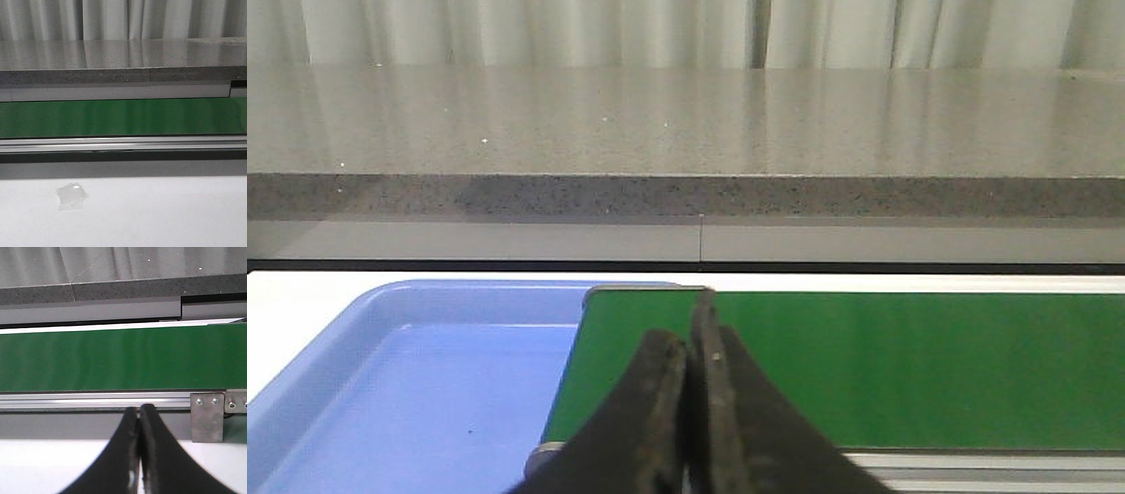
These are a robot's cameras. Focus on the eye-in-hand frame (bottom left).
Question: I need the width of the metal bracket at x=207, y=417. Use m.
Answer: 0.033 m

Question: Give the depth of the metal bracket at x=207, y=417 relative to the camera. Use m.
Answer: 0.302 m

